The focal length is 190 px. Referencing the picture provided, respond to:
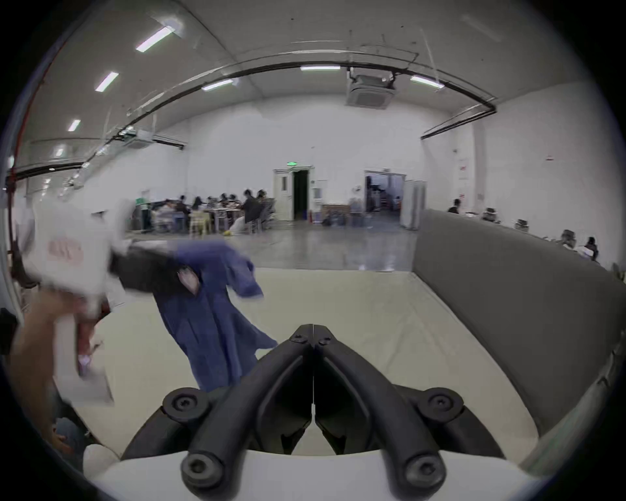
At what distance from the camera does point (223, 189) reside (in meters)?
7.127

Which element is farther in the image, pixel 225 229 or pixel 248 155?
pixel 248 155

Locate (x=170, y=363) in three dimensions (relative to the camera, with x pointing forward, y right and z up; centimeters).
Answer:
(47.8, -53.9, -42.5)

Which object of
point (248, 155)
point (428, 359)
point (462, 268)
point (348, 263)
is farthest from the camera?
point (248, 155)

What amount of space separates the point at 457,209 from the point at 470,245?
4365 millimetres

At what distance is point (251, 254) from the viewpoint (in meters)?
3.345

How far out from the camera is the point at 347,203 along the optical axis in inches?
277.23

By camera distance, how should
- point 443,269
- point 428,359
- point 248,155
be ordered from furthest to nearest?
point 248,155 > point 443,269 > point 428,359

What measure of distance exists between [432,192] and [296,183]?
18.882 ft

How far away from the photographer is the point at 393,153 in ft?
20.691

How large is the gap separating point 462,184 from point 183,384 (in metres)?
9.088

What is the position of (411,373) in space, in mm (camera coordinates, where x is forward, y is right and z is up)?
(491, 343, -427)

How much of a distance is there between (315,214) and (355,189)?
1.864 m

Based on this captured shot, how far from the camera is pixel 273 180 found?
695.2cm

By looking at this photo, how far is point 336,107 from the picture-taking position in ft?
19.353

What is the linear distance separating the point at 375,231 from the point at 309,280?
5055mm

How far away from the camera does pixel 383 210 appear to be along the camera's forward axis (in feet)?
25.230

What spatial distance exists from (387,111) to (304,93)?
135.36 inches

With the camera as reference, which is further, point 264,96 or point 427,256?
point 264,96

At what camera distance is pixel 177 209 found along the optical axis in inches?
189.76

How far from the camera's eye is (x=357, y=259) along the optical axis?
3.181m

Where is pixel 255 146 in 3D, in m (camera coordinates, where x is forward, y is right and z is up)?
(6.550, -2.349, 4.215)

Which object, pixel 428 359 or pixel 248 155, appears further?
pixel 248 155
